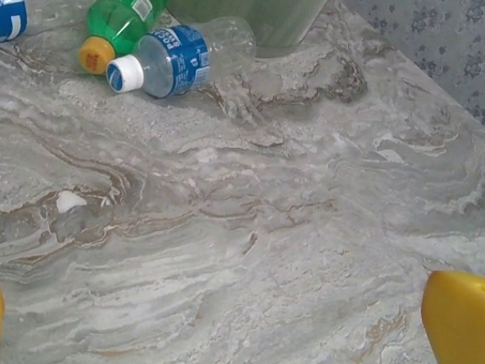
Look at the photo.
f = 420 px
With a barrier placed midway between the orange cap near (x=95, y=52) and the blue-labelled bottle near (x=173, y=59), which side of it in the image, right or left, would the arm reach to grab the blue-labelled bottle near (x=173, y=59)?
right
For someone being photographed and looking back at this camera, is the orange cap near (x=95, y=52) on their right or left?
right
